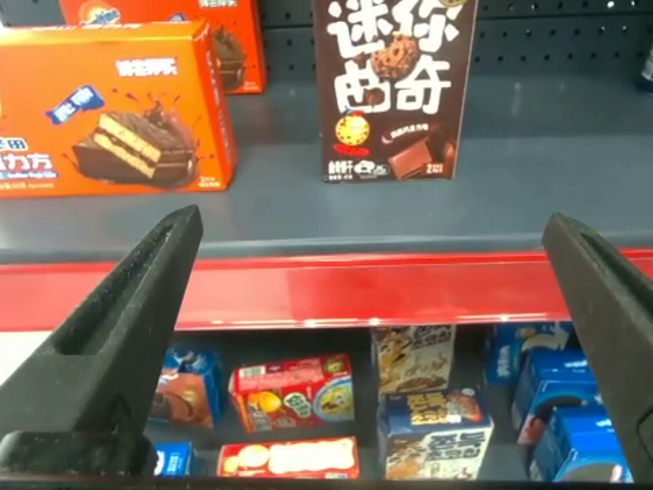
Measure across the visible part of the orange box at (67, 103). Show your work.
Real size ≈ 10.9 cm
Edge pixels: (65, 29), (71, 195)
Size in the image = sqrt((71 - 65)^2 + (195 - 29)^2) = 166 px
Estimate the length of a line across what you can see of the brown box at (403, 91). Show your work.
Real size ≈ 8.8 cm
Edge pixels: (319, 91), (464, 91)
Size in the image = 464 - 319 = 145 px
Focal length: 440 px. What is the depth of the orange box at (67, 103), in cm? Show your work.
Distance from the camera = focal length * real size / size in the image = 440 * 10.9 / 166 = 28.9 cm
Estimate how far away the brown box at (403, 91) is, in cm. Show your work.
Distance from the camera = focal length * real size / size in the image = 440 * 8.8 / 145 = 26.7 cm
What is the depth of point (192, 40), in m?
0.240
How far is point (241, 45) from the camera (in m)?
0.420
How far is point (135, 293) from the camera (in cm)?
9.0
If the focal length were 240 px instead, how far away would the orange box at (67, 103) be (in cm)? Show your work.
Distance from the camera = focal length * real size / size in the image = 240 * 10.9 / 166 = 15.8 cm
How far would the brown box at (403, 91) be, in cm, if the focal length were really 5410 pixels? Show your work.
Distance from the camera = focal length * real size / size in the image = 5410 * 8.8 / 145 = 328.3 cm
